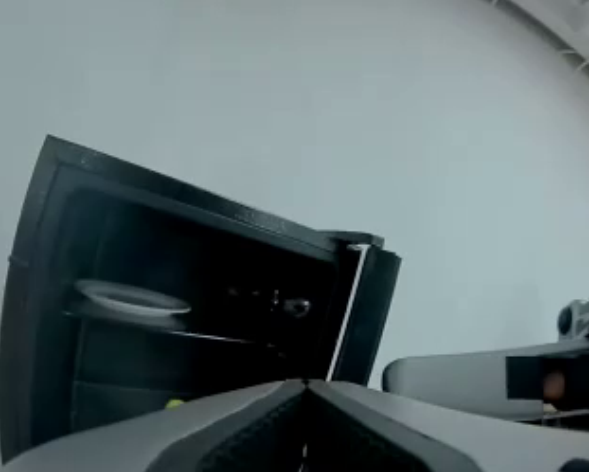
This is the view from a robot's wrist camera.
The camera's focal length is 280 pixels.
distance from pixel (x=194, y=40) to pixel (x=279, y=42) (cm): 32.4
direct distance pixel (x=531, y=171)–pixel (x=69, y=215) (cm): 162.9
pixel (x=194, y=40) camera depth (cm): 93.0
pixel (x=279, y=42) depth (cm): 98.3
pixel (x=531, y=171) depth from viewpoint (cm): 111.3
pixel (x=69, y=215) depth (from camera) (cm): 22.4
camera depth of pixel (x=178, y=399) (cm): 54.2
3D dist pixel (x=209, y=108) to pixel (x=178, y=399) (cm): 88.9
